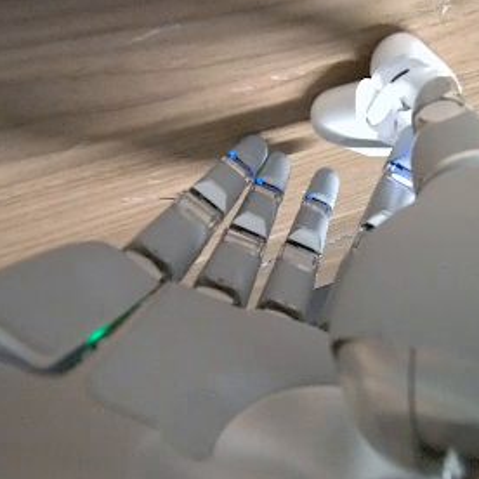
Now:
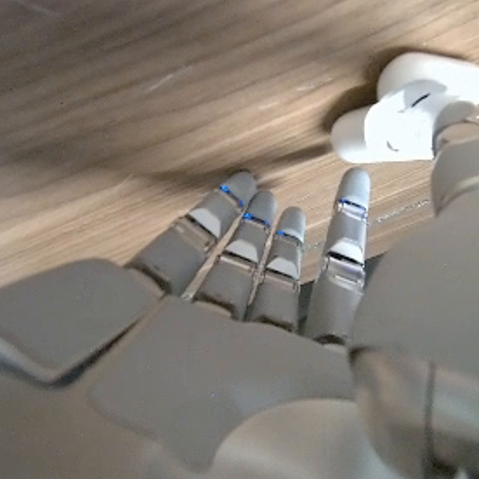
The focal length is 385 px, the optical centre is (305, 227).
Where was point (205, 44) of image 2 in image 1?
[200, 3]
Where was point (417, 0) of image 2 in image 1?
[388, 12]
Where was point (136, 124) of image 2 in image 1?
[109, 78]
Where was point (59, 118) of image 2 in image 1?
[29, 51]
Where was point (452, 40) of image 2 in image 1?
hidden
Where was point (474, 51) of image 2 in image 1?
hidden
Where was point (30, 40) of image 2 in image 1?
out of view
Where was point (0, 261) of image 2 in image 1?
out of view
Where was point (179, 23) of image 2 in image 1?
out of view
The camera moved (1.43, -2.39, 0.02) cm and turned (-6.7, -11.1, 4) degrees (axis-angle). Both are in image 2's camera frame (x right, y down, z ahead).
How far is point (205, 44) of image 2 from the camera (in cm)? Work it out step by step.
Same point in image 1: (200, 3)
Lens distortion: small, but non-square pixels can throw off triangulation
Depth ≈ 10.9 cm
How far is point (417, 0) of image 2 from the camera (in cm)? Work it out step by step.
Same point in image 1: (388, 12)
Lens distortion: small, but non-square pixels can throw off triangulation
Depth ≈ 12.3 cm
